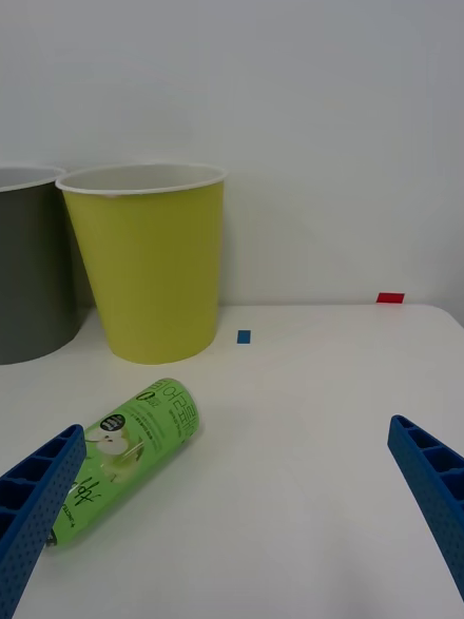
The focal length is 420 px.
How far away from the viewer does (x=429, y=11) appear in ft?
1.638

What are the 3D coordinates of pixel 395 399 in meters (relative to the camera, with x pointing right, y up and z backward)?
(0.188, -0.103, -0.472)

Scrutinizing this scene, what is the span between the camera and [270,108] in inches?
21.89

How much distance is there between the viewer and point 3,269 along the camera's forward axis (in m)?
0.486

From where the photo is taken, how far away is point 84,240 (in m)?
0.475

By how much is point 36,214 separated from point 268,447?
37.3 centimetres

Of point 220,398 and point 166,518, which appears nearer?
point 166,518

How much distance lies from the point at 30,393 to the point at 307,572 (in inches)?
14.36

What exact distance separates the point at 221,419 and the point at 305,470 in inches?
4.22

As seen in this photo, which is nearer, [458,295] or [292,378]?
[292,378]

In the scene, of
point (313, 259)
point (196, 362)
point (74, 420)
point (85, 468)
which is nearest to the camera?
point (85, 468)

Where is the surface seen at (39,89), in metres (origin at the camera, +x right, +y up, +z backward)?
(-0.257, 0.295, -0.554)

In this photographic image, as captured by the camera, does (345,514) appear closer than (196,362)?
Yes

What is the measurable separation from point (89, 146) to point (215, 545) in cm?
53.0

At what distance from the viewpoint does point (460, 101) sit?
21.39 inches

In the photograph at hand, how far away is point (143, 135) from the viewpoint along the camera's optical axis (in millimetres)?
579

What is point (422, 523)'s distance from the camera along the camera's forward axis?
1.080 ft

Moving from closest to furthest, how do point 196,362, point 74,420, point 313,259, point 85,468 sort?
point 85,468 < point 74,420 < point 196,362 < point 313,259

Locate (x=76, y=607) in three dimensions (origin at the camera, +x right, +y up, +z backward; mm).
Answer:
(-107, -205, -279)

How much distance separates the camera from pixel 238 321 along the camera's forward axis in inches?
25.56

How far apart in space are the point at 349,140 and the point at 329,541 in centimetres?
49.4

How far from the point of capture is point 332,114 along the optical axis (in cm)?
55.7

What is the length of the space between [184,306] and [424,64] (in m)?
0.434
